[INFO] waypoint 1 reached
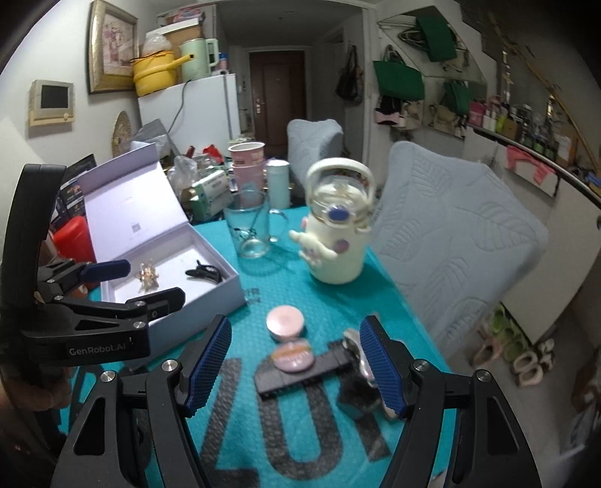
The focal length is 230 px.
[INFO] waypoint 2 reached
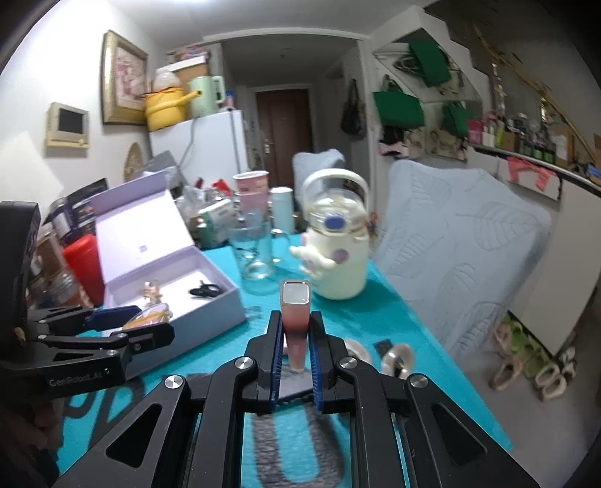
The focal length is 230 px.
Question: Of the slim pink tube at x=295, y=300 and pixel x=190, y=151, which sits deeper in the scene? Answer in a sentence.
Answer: Depth comparison of the slim pink tube at x=295, y=300 and pixel x=190, y=151: the farther is pixel x=190, y=151.

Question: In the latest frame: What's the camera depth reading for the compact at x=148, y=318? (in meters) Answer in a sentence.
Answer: The camera's distance to the compact at x=148, y=318 comes out to 0.161 m.

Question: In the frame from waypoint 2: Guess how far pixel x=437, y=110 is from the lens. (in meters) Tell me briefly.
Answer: Measured from the camera, pixel x=437, y=110 is 1.659 m away.

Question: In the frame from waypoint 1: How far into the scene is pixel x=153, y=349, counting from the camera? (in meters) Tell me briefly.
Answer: The range from the camera to pixel x=153, y=349 is 0.262 m.

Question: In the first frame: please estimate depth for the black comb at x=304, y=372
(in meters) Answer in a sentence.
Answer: The camera is separated from the black comb at x=304, y=372 by 0.244 m.

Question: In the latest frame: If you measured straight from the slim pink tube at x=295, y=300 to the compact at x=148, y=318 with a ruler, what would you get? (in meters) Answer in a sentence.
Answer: The direct distance between the slim pink tube at x=295, y=300 and the compact at x=148, y=318 works out to 0.140 m.

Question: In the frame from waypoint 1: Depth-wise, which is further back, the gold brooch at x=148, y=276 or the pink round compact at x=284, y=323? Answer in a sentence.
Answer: Seen from the camera, of the gold brooch at x=148, y=276 and the pink round compact at x=284, y=323 the further one is the gold brooch.

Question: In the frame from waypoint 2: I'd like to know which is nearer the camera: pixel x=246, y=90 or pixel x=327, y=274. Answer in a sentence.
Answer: Of pixel x=246, y=90 and pixel x=327, y=274, the shallower in depth is pixel x=327, y=274.

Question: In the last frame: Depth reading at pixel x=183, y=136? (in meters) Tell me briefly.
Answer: The camera's distance to pixel x=183, y=136 comes out to 0.977 m.

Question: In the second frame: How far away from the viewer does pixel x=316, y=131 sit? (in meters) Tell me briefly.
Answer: The image puts pixel x=316, y=131 at a depth of 3.587 m.

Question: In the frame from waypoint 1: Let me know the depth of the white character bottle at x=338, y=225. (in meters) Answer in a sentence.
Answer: In camera coordinates, the white character bottle at x=338, y=225 has a depth of 0.292 m.

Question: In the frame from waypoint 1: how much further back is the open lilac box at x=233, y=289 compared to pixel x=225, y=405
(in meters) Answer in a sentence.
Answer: Along the optical axis, the open lilac box at x=233, y=289 is offset behind pixel x=225, y=405 by 0.102 m.

